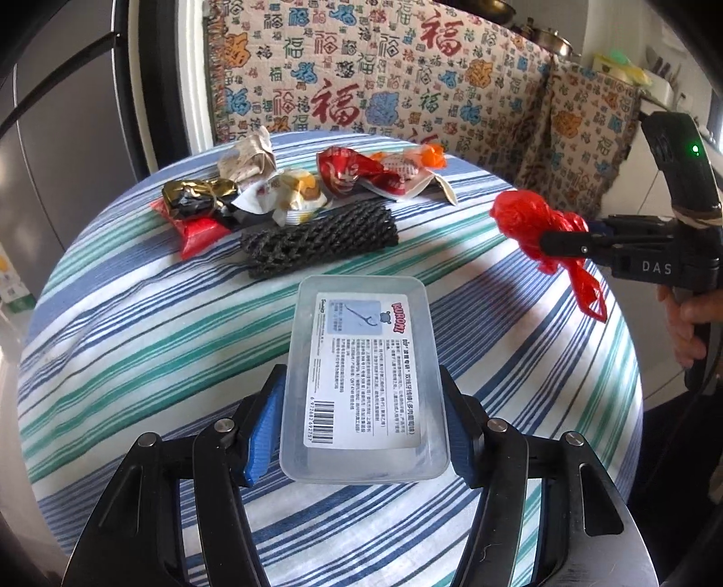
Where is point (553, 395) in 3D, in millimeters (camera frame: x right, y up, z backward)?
(122, -60, -136)

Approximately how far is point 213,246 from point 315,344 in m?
0.140

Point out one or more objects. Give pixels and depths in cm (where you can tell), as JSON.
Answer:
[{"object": "red pouch", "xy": [353, 170], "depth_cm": 20.9}, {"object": "clear plastic box", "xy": [362, 375]}, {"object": "striped tablecloth", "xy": [113, 339]}, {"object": "orange wrapper", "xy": [420, 160], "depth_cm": 24.0}, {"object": "black foam net", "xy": [319, 237]}, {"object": "black-and-gold wrapper", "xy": [199, 199], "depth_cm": 16.1}]

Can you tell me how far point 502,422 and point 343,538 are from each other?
0.083 m

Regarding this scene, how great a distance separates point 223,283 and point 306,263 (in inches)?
2.32

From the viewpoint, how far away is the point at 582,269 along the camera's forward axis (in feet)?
0.553

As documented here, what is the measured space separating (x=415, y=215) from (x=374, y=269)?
0.293 feet

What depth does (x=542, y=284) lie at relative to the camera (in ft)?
0.664

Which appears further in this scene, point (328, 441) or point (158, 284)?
point (158, 284)

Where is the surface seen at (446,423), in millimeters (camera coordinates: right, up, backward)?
(32, -45, -91)

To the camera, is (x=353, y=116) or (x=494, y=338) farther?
(x=353, y=116)

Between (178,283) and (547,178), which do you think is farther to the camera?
(547,178)

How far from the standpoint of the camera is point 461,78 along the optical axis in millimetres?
480

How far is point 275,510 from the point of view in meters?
0.092

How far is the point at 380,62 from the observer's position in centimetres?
43.5

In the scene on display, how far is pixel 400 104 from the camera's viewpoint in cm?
52.9

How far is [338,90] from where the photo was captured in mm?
475

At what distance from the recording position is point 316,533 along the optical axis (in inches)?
3.40
